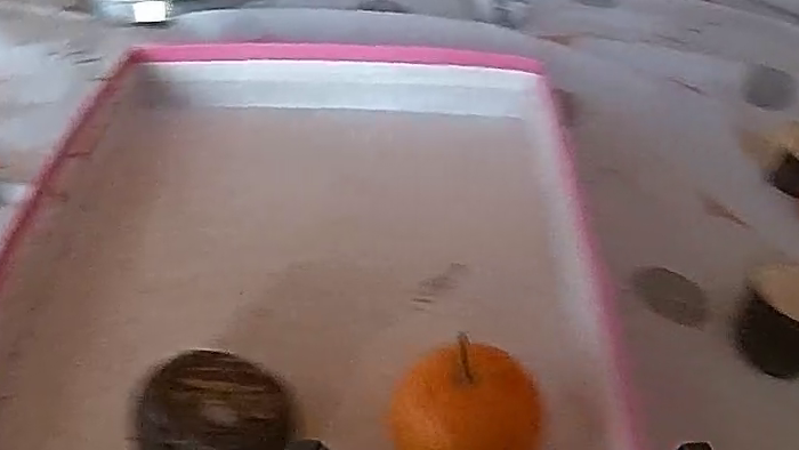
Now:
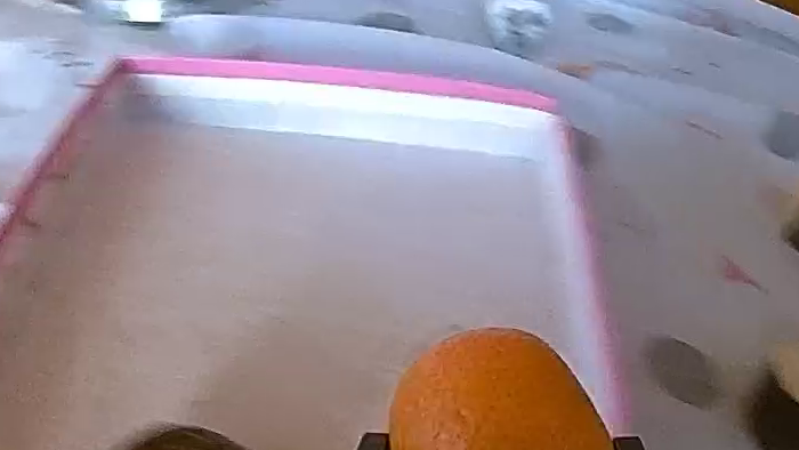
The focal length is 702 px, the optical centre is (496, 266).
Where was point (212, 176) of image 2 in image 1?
[224, 148]
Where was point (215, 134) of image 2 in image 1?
[224, 112]
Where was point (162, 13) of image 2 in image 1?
[166, 12]
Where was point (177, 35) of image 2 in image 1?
[184, 28]
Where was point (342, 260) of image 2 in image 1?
[348, 212]
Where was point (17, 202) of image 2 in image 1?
[42, 182]
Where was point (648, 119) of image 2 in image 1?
[629, 78]
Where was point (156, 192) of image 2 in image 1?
[173, 165]
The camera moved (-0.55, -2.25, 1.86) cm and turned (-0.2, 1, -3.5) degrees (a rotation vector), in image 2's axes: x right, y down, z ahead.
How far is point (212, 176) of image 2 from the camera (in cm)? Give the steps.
In image 1: (224, 148)
Lens distortion: too large to triangulate
Depth by eye ≈ 25.2 cm
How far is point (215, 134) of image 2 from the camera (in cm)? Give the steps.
In image 1: (224, 112)
Lens distortion: too large to triangulate
Depth by eye ≈ 26.9 cm
